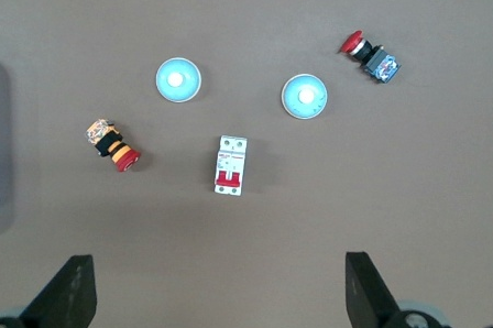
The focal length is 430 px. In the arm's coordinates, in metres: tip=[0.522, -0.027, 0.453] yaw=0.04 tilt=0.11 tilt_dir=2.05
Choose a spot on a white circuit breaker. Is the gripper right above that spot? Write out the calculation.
White circuit breaker: pixel (231, 153)
Where the gripper would land: (252, 141)
Gap right in the picture ≈ -0.026 m
Gap up in the picture ≈ -0.010 m
Picture right, in the arm's axes = (cos(yaw), sin(yaw)) = (cos(0.04), sin(0.04)) = (0.999, 0.040)
Picture up, in the arm's axes = (-sin(yaw), cos(yaw)) = (-0.040, 0.999)
Move = gap right × picture right + gap up × picture up = -0.026 × (0.999, 0.040) + (-0.010) × (-0.040, 0.999) = (-0.026, -0.011) m
New position = tip + move = (0.522, -0.027) + (-0.026, -0.011) = (0.496, -0.038) m
Length of the move = √((-0.026)² + (-0.011)²) = 0.028 m
Lined up (within 0.02 m)? 0.028 ≥ 0.02, so no
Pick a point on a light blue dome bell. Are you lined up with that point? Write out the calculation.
Light blue dome bell: pixel (177, 79)
Where the gripper would land: (252, 141)
Gap right in the picture ≈ -0.099 m
Gap up in the picture ≈ 0.090 m
Picture right, in the arm's axes = (cos(yaw), sin(yaw)) = (cos(0.04), sin(0.04)) = (0.999, 0.040)
Picture up, in the arm's axes = (-sin(yaw), cos(yaw)) = (-0.040, 0.999)
Move = gap right × picture right + gap up × picture up = -0.099 × (0.999, 0.040) + 0.090 × (-0.040, 0.999) = (-0.103, 0.086) m
New position = tip + move = (0.522, -0.027) + (-0.103, 0.086) = (0.419, 0.059) m
Length of the move = √((-0.103)² + 0.086²) = 0.134 m
Lined up (within 0.02 m)? 0.134 ≥ 0.02, so no
